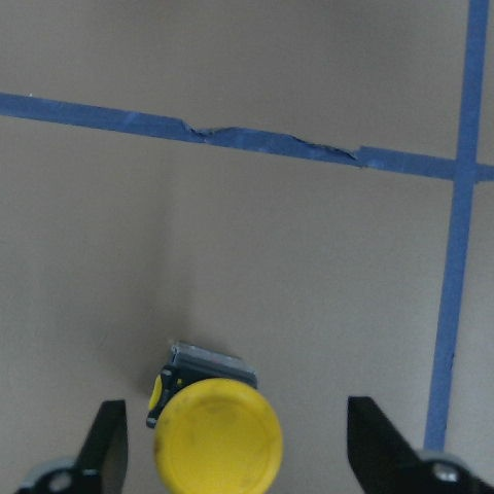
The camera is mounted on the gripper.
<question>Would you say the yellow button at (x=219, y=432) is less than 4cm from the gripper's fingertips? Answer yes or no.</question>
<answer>yes</answer>
